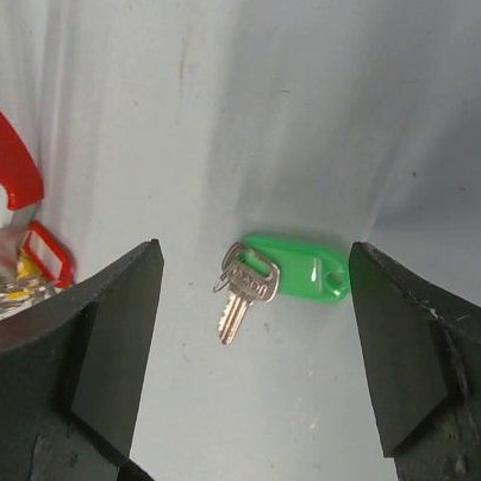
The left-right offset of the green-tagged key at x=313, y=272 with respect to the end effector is 21 mm right.
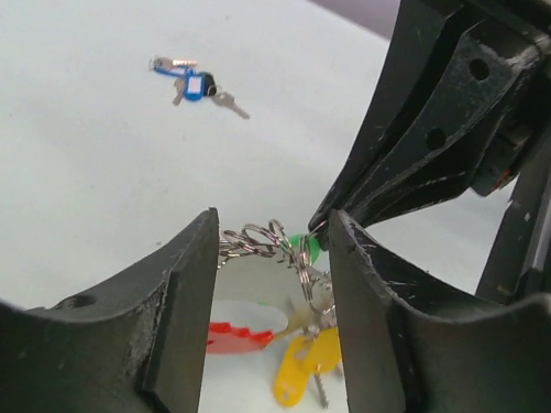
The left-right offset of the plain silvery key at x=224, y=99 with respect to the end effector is 62 mm left.
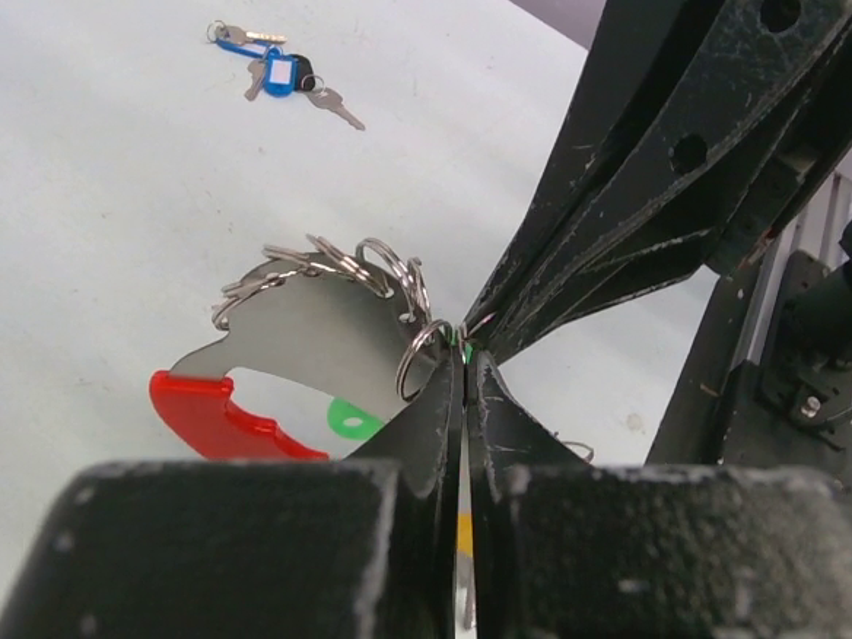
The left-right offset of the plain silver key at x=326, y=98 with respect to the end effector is 112 mm left.
